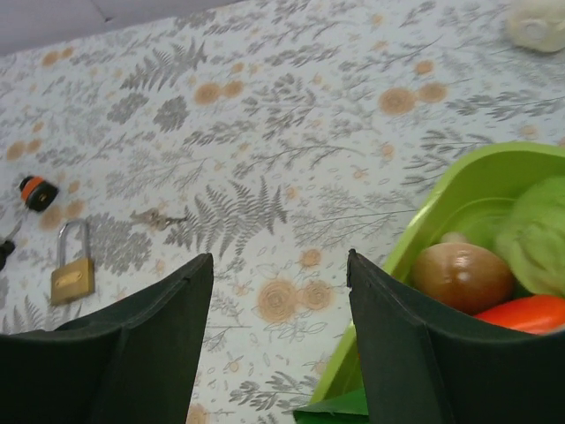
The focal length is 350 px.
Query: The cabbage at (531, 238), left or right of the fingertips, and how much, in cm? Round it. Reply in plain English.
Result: 17 cm to the right or so.
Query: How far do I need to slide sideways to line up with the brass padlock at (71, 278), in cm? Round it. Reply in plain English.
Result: It comes to 26 cm to the left.
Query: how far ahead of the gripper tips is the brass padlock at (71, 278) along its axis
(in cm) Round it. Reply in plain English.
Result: Approximately 13 cm.
